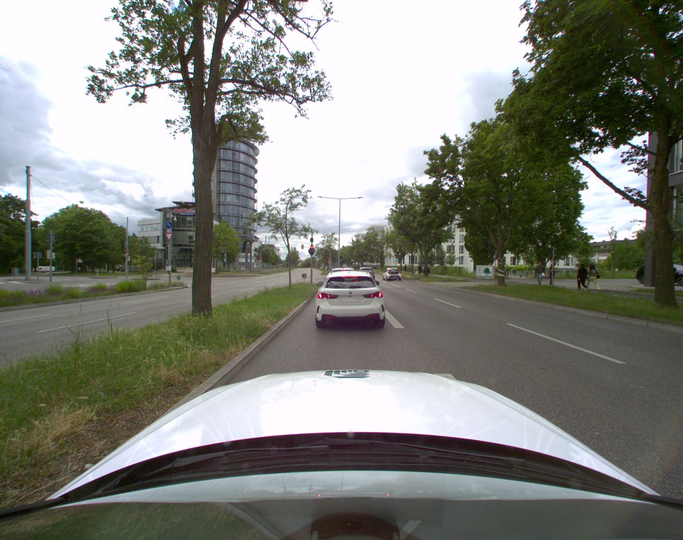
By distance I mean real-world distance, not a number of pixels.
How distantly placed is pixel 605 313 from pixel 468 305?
3.90m

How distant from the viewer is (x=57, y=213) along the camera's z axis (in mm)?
56116

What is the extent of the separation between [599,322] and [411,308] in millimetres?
5180

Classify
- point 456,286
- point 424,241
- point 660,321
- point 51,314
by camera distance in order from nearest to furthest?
point 660,321
point 51,314
point 456,286
point 424,241

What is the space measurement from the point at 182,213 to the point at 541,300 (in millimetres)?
71213

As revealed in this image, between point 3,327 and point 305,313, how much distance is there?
850 cm

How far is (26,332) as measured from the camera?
23.3 ft

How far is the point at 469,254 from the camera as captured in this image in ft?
109

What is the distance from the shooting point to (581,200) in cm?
2897

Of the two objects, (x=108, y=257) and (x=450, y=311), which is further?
(x=108, y=257)

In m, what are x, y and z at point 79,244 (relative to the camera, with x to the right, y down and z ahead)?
(-44.36, -4.25, 46.40)

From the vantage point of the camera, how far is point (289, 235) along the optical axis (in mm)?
15895

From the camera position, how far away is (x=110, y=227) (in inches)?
2109

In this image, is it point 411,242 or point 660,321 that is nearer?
point 660,321

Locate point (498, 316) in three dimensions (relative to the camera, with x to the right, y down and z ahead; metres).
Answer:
(4.78, 1.39, 8.28)

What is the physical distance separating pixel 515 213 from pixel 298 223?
1353 cm

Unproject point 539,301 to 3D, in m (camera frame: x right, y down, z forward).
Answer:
(7.70, 1.20, 10.56)

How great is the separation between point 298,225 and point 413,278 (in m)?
18.5

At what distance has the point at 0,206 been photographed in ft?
183

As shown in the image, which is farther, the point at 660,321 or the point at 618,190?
the point at 618,190

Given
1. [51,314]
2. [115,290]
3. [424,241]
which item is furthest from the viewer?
[424,241]

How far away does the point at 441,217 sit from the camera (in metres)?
19.3

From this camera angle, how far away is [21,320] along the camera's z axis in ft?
28.9
